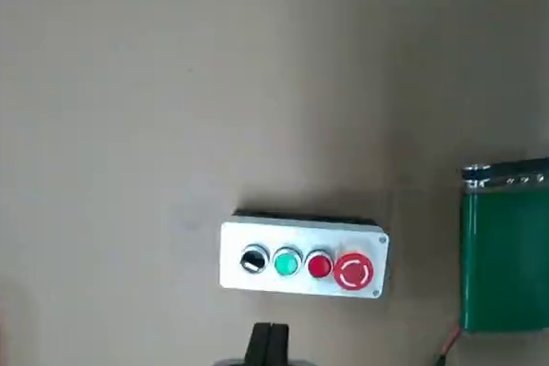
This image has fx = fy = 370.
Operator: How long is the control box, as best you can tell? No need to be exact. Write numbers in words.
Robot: Seventeen centimetres.
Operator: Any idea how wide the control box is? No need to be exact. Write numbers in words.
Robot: Seven centimetres.
